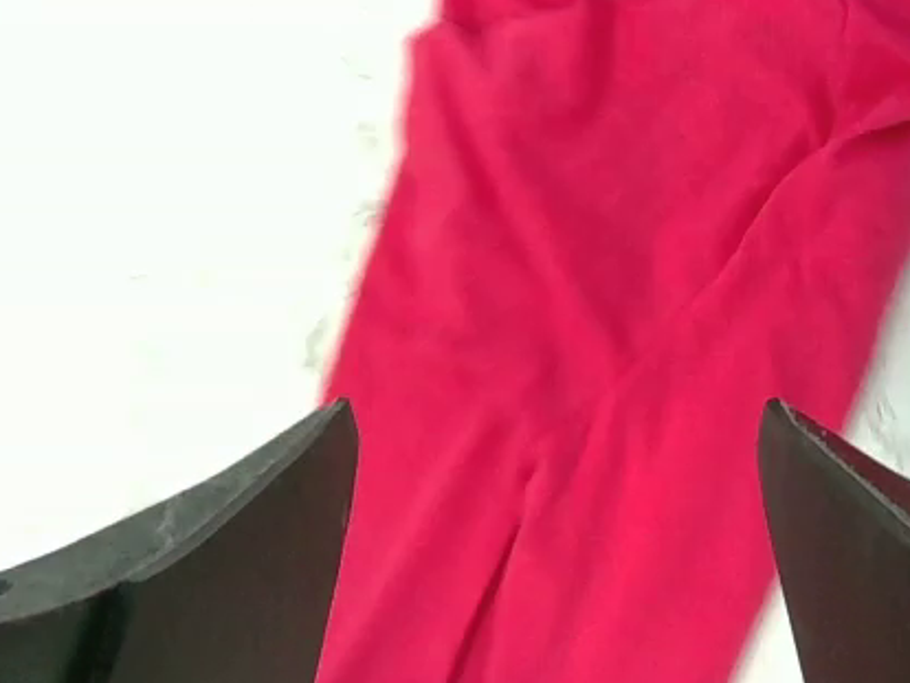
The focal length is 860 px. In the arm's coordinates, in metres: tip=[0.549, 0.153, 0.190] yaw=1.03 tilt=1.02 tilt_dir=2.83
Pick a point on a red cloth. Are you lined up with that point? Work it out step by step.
Red cloth: pixel (664, 185)
Going straight down, the gripper lands at: (721, 416)
Error right in the image ≈ -0.017 m
Error up in the image ≈ 0.082 m
Image right, in the arm's axes = (cos(yaw), sin(yaw)) = (cos(1.03), sin(1.03)) = (0.515, 0.857)
Image up, in the arm's axes = (-sin(yaw), cos(yaw)) = (-0.857, 0.515)
Move = error right × image right + error up × image up = -0.017 × (0.515, 0.857) + 0.082 × (-0.857, 0.515) = (-0.079, 0.028) m
New position = tip + move = (0.549, 0.153) + (-0.079, 0.028) = (0.470, 0.181) m
Distance to move = √((-0.079)² + 0.028²) = 0.084 m
Lined up (within 0.02 m)? 0.084 ≥ 0.02, so no
